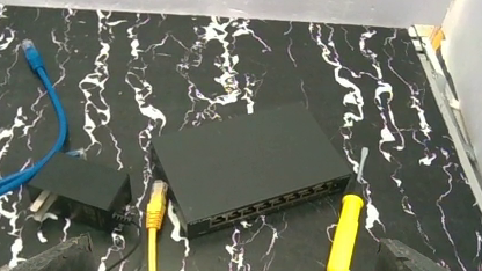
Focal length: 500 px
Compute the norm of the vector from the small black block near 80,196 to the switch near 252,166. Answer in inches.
About 5.8in
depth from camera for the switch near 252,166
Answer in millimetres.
About 448mm
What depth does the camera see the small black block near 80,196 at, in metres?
About 0.400m
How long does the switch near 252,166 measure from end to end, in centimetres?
About 15.8cm
